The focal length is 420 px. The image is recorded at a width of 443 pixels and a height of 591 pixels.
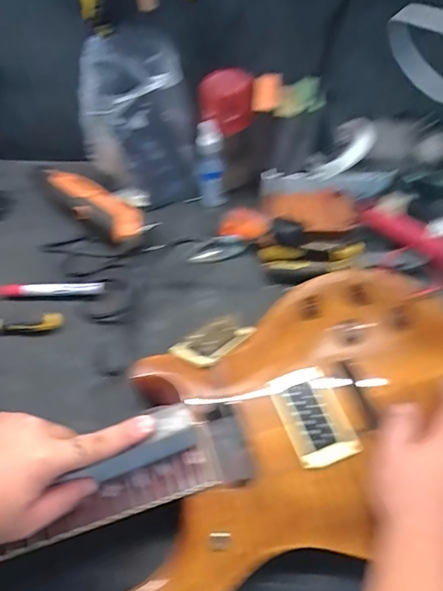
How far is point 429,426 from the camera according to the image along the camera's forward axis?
39.8 centimetres

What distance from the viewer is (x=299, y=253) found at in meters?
0.583

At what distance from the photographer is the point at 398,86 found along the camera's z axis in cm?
61.6

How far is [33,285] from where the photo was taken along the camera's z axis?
1.843ft

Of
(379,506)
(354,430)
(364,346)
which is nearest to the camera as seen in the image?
(379,506)

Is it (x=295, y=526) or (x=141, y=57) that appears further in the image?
(x=141, y=57)

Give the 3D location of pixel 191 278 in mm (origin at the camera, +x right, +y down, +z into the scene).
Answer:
(-41, -23, 584)

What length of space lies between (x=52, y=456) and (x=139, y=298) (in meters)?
0.254

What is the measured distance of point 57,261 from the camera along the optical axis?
0.557 metres

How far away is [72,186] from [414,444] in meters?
0.545

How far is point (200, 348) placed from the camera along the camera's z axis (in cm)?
47.3

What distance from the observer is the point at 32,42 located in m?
0.566

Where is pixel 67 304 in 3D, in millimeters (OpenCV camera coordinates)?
(-207, 13, 567)

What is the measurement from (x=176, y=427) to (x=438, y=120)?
21.61 inches

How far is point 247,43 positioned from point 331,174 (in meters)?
0.207

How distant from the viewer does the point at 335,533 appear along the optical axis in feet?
1.246

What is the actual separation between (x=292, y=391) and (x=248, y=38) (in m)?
0.450

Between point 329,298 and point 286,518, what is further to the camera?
point 329,298

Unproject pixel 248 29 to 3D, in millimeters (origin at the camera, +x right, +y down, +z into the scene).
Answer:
(35, -340, 539)

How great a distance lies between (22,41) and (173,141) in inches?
9.20

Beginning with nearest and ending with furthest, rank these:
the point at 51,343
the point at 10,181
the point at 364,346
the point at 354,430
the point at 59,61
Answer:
the point at 354,430, the point at 364,346, the point at 51,343, the point at 59,61, the point at 10,181

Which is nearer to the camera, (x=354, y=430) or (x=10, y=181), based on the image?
(x=354, y=430)

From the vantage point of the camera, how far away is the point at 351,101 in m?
0.621
